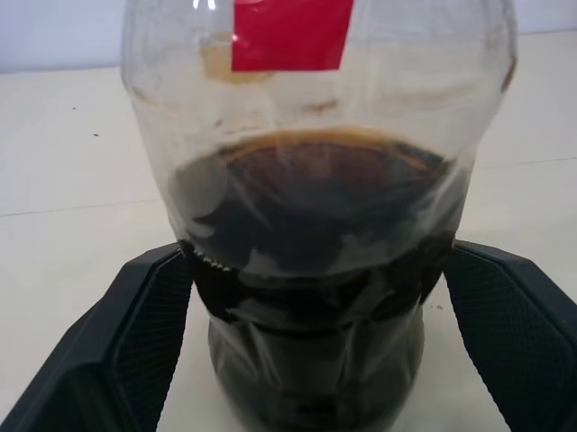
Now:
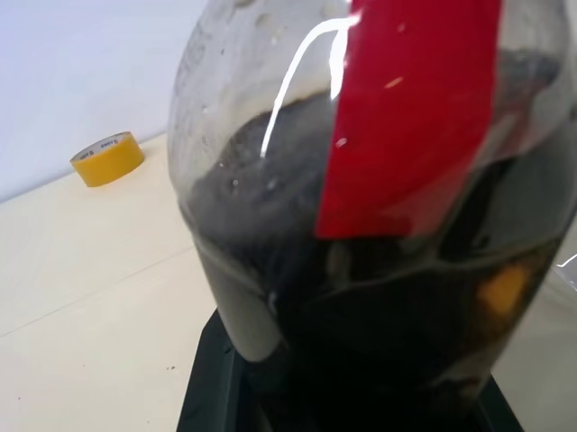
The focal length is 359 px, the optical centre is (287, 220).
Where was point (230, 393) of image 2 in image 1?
on the gripper
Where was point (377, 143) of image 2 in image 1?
out of view
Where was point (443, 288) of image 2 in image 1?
on the gripper
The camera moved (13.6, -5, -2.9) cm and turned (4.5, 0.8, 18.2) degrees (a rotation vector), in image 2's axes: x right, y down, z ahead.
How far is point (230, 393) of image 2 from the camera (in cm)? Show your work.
Match in image 1: it moves with the camera, so can't triangulate
Estimated depth ≈ 6.0 cm
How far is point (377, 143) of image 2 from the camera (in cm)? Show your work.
Match in image 1: out of view, so can't triangulate
Estimated depth ≈ 13.0 cm
